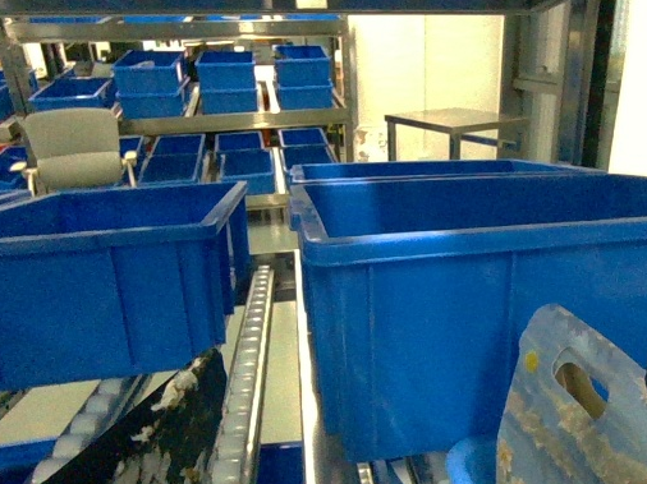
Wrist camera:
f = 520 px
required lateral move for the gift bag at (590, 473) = right
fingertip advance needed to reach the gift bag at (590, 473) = 7.9 cm
